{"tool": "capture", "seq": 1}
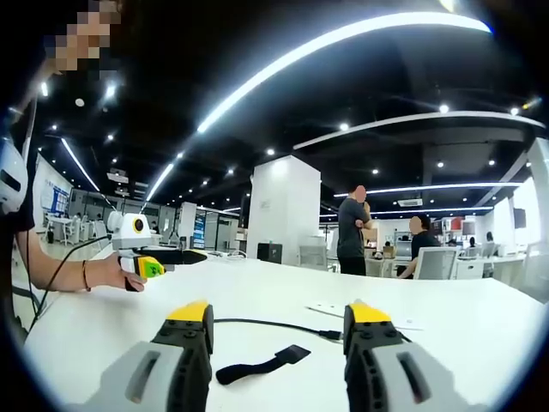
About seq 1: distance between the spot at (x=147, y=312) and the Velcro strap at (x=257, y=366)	0.2 m.
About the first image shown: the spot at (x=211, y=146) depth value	3.3 m.
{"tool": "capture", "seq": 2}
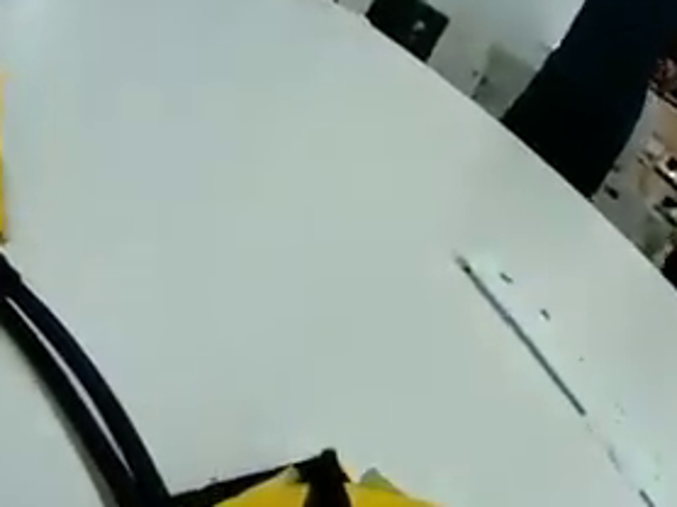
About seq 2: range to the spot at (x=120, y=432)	0.1 m.
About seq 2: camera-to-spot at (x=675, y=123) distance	2.2 m.
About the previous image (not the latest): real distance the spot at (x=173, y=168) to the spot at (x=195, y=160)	0.9 m.
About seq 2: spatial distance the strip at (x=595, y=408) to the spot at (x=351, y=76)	0.4 m.
